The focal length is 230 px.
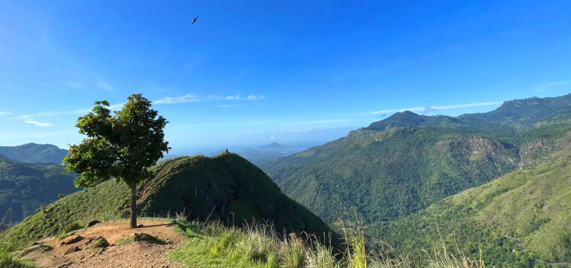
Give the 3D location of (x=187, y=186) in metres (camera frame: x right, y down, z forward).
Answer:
(-15.71, 8.38, 37.16)

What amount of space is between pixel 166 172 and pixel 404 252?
1560 inches

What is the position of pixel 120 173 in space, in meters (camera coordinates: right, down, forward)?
(-9.81, 2.37, 13.78)

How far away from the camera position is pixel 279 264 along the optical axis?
765cm

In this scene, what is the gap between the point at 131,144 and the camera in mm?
14078

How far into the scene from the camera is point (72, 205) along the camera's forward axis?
30266 millimetres

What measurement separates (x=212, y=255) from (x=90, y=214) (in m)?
28.6

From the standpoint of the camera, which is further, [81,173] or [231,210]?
[231,210]

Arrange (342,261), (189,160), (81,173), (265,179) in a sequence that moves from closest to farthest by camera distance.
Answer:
(342,261) → (81,173) → (189,160) → (265,179)

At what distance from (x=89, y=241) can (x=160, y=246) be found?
4.23 meters

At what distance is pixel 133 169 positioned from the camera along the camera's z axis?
14.2m

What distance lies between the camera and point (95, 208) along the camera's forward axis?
97.9ft

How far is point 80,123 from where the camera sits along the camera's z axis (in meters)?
12.9

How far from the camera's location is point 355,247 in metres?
5.66

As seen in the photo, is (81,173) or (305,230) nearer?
(81,173)

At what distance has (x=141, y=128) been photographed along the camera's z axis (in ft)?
46.5

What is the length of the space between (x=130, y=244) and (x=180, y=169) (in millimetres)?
31118

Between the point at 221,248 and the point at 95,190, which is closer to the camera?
the point at 221,248

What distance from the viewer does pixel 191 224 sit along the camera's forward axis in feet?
51.0

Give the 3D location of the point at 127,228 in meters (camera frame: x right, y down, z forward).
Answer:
(-10.12, 6.06, 14.87)

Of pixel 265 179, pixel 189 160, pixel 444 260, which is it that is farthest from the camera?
pixel 265 179

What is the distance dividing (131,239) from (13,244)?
3.93 metres

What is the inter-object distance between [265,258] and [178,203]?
96.1 ft
